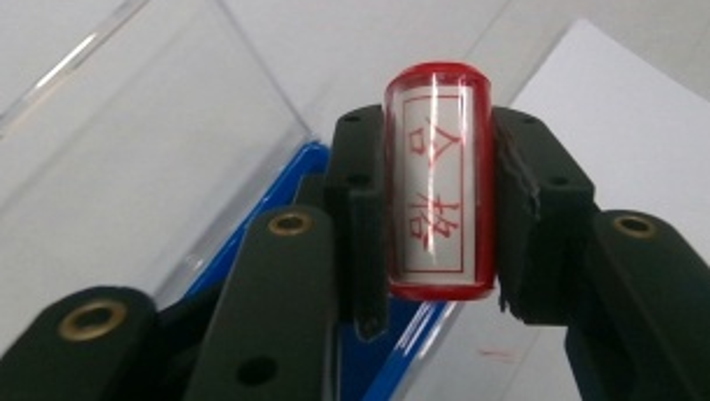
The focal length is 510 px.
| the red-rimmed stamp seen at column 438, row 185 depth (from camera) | 9.8 centimetres |
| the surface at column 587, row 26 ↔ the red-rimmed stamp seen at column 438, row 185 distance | 19.1 centimetres |
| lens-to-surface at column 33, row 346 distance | 6.0 centimetres |
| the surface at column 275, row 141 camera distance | 22.6 centimetres |
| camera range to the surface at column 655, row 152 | 21.4 centimetres |
